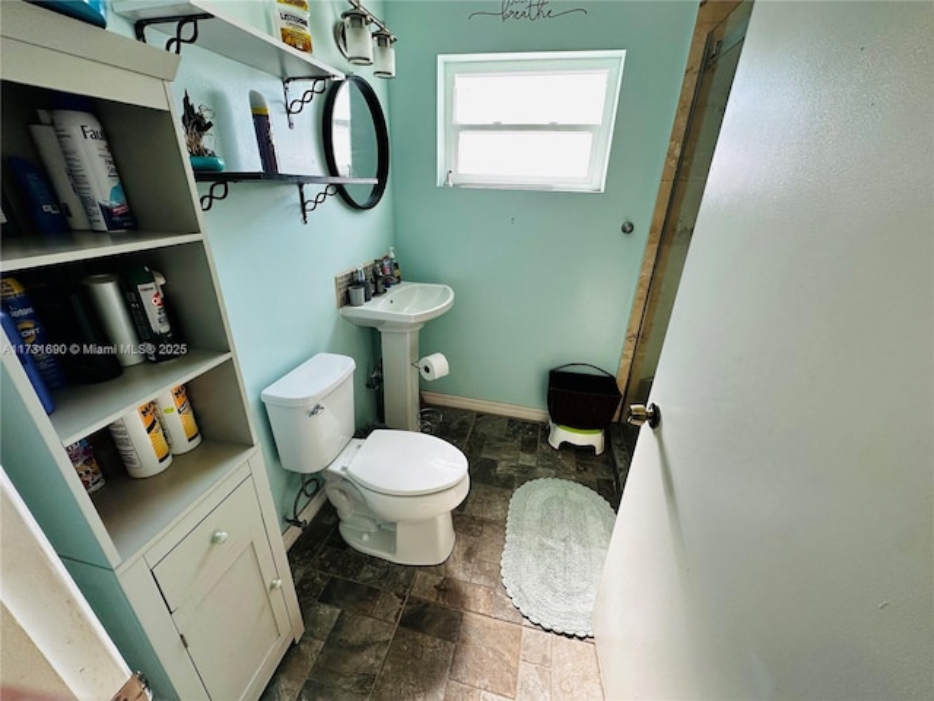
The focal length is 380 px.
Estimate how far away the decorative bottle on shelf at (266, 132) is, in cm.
111.8
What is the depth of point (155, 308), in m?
0.794
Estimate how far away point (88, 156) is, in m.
0.671
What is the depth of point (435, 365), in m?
1.992
